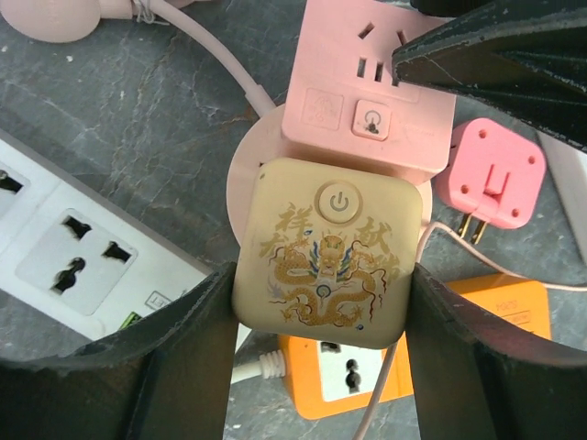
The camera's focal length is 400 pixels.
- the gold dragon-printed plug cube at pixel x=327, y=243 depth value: 12.4 cm.
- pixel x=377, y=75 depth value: 13.6 cm.
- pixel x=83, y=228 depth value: 17.7 cm.
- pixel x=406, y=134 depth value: 13.2 cm.
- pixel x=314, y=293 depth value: 12.3 cm.
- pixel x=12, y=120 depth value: 19.4 cm.
